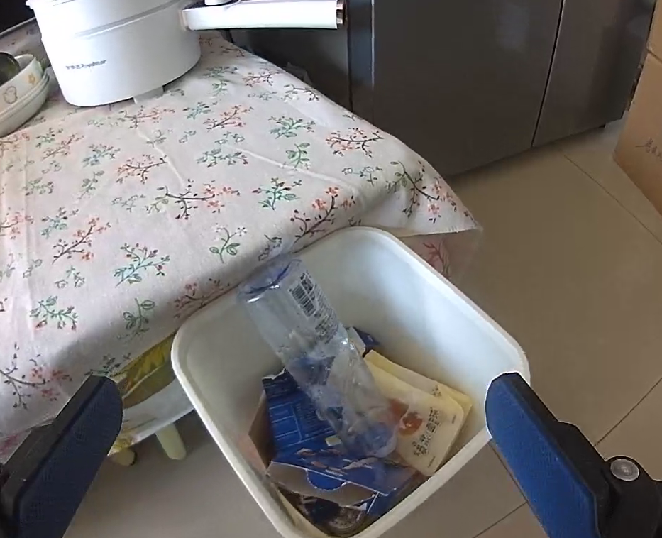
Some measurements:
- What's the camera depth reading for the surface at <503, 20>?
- Approximately 576 mm
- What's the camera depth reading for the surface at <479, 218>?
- Approximately 773 mm
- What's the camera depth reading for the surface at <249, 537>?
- Approximately 453 mm
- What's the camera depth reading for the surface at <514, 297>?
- Approximately 666 mm
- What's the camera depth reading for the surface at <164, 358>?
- Approximately 351 mm
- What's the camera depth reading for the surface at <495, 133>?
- Approximately 759 mm
